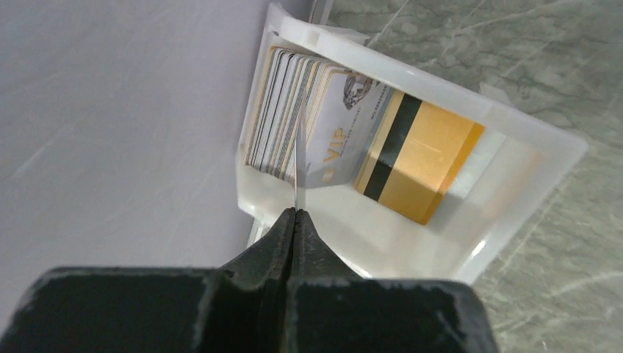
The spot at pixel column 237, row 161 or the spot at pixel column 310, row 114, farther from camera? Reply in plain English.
The spot at pixel column 237, row 161 is the farther one.
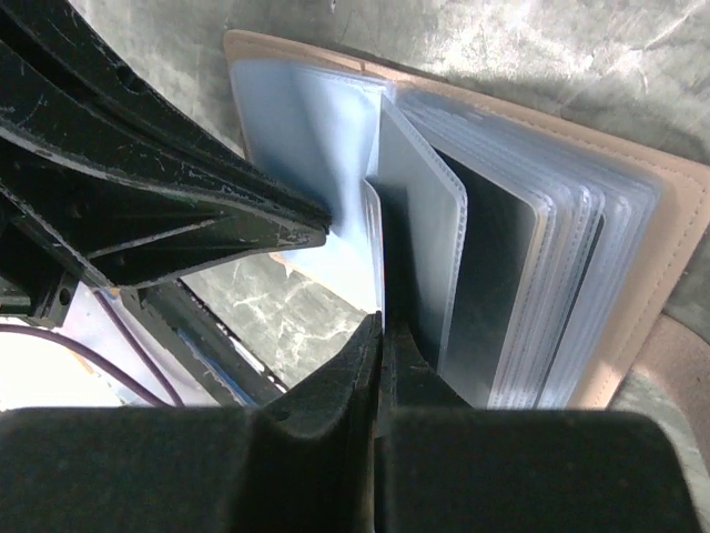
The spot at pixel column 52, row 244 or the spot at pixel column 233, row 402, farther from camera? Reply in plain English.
The spot at pixel column 233, row 402 is the farther one.
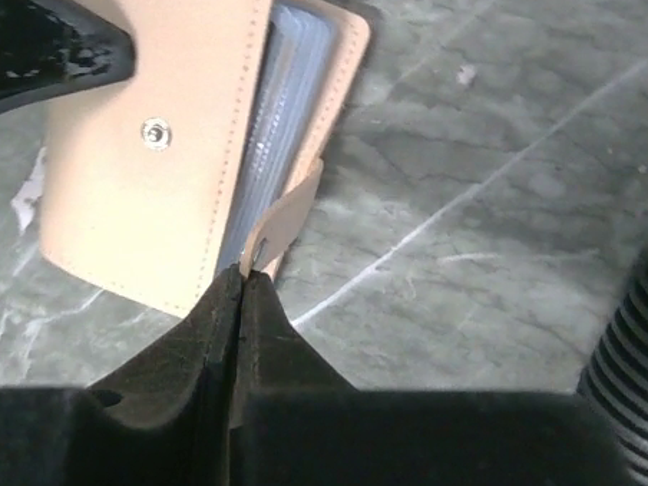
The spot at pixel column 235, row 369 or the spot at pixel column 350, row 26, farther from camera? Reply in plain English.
The spot at pixel column 350, row 26 is the farther one.
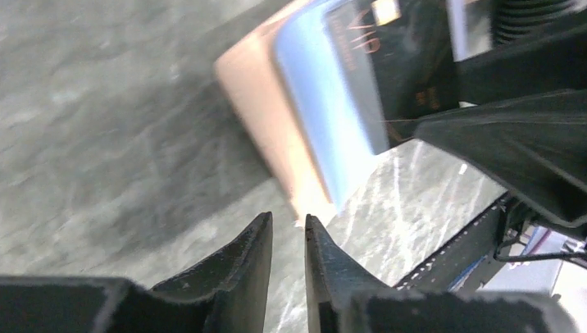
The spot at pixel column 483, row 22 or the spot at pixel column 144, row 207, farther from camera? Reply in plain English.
The spot at pixel column 483, row 22 is the farther one.
